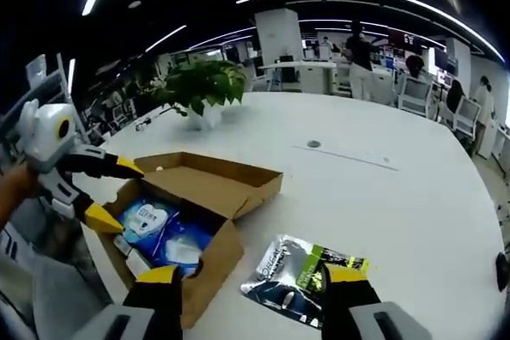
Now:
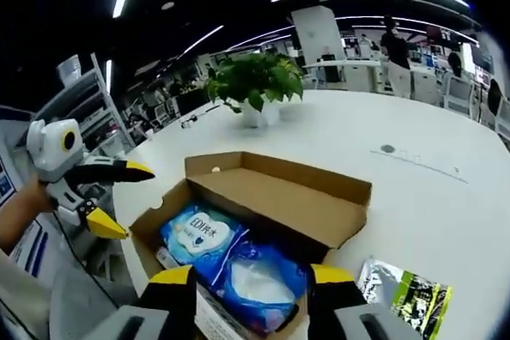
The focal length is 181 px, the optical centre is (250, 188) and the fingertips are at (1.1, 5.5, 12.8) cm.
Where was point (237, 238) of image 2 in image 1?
[170, 219]
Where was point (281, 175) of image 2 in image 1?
[211, 170]
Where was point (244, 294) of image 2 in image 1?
[173, 259]
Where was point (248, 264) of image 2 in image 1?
[177, 238]
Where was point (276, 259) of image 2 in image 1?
[197, 232]
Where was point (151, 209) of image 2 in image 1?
[108, 203]
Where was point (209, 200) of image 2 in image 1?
[154, 194]
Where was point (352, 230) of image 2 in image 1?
[247, 206]
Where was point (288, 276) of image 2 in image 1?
[203, 245]
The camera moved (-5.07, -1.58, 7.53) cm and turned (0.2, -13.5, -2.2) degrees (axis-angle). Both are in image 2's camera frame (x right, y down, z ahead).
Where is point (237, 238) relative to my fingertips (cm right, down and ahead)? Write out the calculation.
Same point in image 1: (170, 219)
Lens distortion: too large to triangulate
Depth ~ 23.4 cm
Right of the camera ~ -1.7 cm
Down from the camera ~ 6.7 cm
Offset = (right, down, depth) - fingertips = (-1.7, 6.7, 23.4) - (1.1, 5.5, 12.8) = (-2.8, 1.2, 10.6) cm
Between the fingers? no
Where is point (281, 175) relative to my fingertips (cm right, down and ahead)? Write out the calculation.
Same point in image 1: (211, 170)
Lens distortion: small
Corrected for the turn = (211, 170) rotated by (-0.2, 13.5, 2.2) degrees = (255, 170)
Parallax in x = 255 - 281 = -26 px
Pixels from centre = 255 - 250 = 5 px
Depth = (focal length * move right - pixels from centre * move ahead) / parallax = (181 * (-5.07) - 5 * 7.53) / (-26) = (-917.67 - 37.65) / (-26) = -955.32 / (-26) = 36.7 cm
Right of the camera = (x - centre x) * depth / focal length = (281 - 250) * 36.7 / 181 = 6.3 cm
Down from the camera = (y - centre y) * depth / focal length = (175 - 188) * 36.7 / 181 = -2.6 cm
Offset = (right, down, depth) - fingertips = (6.3, -2.6, 36.7) - (1.1, 5.5, 12.8) = (5.2, -8.1, 23.9) cm
Between the fingers? no
